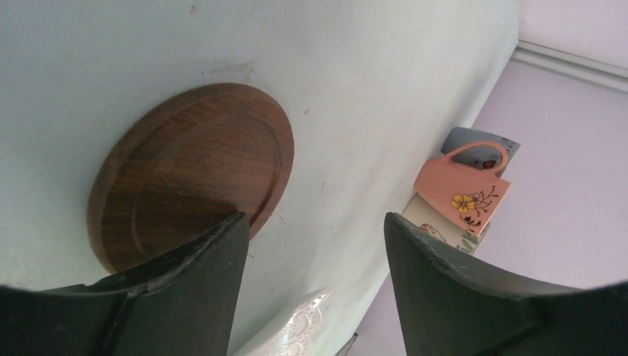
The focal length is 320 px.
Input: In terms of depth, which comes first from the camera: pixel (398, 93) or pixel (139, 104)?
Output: pixel (139, 104)
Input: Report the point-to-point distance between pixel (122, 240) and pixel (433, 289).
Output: 97 mm
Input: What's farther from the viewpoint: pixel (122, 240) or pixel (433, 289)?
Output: pixel (122, 240)
